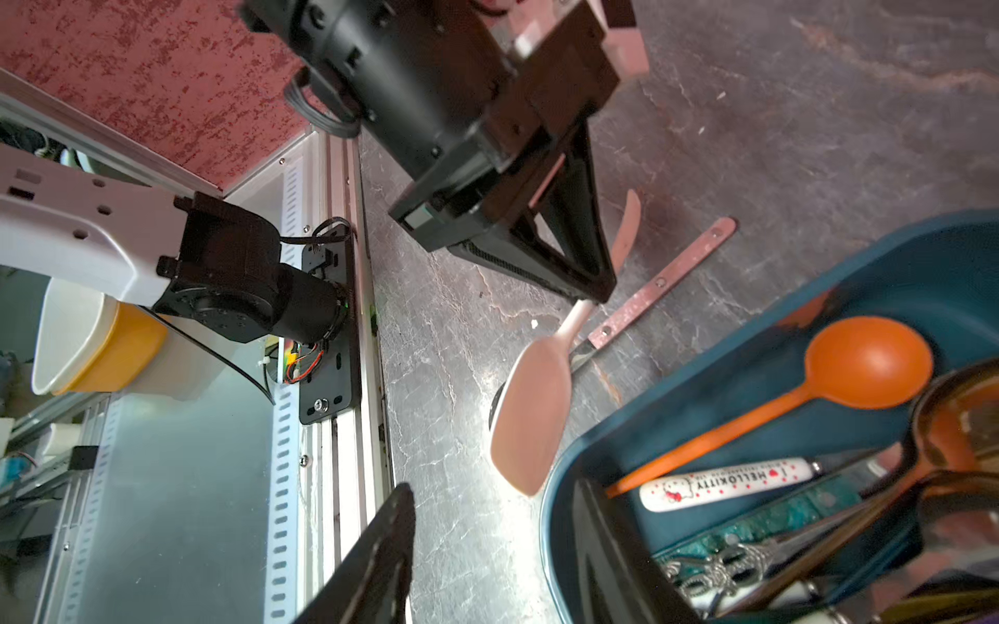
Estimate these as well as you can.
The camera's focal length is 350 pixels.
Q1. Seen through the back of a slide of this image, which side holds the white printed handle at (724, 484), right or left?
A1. Left

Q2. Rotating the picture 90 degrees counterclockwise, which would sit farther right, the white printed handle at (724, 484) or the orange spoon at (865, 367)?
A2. The white printed handle

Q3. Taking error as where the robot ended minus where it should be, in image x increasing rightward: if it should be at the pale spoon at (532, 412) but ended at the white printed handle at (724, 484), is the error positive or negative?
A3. Positive

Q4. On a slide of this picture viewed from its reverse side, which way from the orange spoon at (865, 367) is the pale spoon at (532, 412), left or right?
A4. Right

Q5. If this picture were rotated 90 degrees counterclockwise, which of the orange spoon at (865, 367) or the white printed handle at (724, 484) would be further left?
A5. The orange spoon

